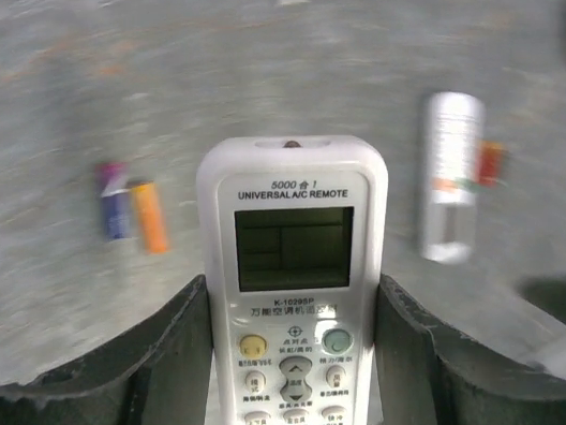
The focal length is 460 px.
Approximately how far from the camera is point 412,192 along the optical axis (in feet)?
1.323

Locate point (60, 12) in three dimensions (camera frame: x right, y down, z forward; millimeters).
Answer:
(-116, -105, 248)

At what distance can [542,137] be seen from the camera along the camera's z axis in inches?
19.88

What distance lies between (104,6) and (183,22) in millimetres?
45

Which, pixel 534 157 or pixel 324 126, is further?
pixel 534 157

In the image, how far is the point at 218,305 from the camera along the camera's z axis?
0.424 ft

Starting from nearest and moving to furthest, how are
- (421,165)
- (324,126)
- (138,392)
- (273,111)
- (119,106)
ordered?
(138,392) → (119,106) → (273,111) → (324,126) → (421,165)

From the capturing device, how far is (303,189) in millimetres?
118

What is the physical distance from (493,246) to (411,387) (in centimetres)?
42.8

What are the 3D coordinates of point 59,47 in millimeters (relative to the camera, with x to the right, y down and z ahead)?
(-117, -87, 249)

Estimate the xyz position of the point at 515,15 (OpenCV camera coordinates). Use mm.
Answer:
(232, -196, 454)

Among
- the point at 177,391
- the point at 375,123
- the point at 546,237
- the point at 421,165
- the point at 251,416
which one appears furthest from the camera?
the point at 546,237

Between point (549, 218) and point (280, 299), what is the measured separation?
20.20 inches

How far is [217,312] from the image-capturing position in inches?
5.12

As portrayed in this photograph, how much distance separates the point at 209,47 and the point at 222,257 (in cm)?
20.6

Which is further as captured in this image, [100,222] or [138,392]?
[100,222]

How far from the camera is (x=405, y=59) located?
38.1 cm

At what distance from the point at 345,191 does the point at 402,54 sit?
0.300 metres

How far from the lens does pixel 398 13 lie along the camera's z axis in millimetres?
372

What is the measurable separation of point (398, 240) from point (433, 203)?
4.4 cm

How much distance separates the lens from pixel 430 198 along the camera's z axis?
0.394m

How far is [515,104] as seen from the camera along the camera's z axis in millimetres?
470
